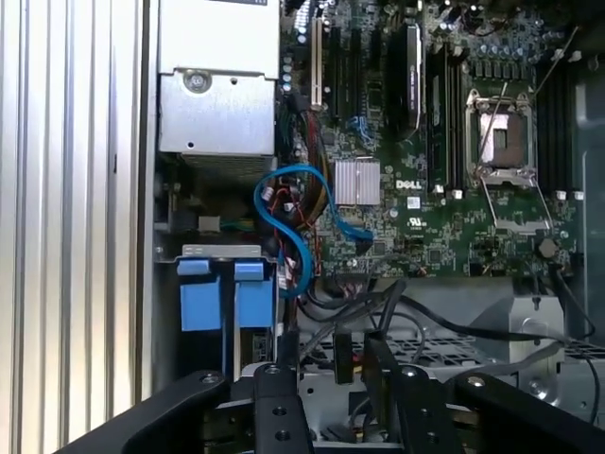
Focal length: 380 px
The distance between the lens and the spot at pixel <485, 283> is 39.6 cm.
Straight-line distance, the spot at pixel <485, 283> to the spot at pixel <96, 94>: 43.4 cm.
Relative to the camera, the spot at pixel <129, 228> sits at a depth of 35.2 cm.
